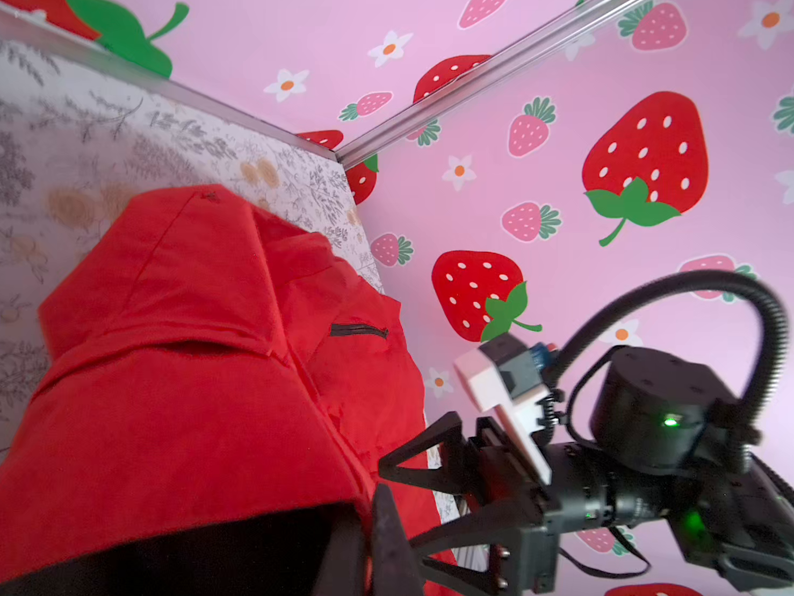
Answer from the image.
Operator: what's the side-to-side gap from the fingers to the black pocket zip
Robot: Left by 0.9 centimetres
Operator: Measured only along the gripper's pointing direction, how far away from the fingertips is the black pocket zip?
Robot: 32.1 centimetres
